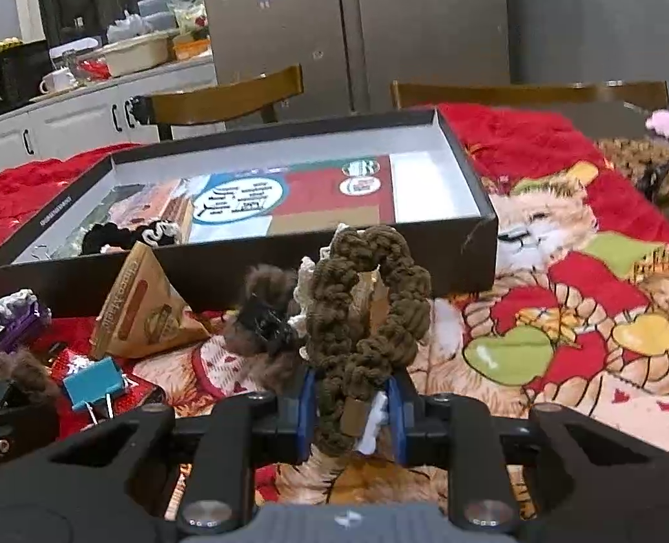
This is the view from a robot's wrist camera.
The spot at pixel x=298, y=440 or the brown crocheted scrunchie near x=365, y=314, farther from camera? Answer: The brown crocheted scrunchie near x=365, y=314
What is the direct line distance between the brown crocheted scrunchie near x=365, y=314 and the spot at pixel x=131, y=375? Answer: About 12.0 centimeters
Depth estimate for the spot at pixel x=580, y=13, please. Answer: About 100.8 centimeters
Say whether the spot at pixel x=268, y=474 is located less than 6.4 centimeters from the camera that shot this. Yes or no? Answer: No
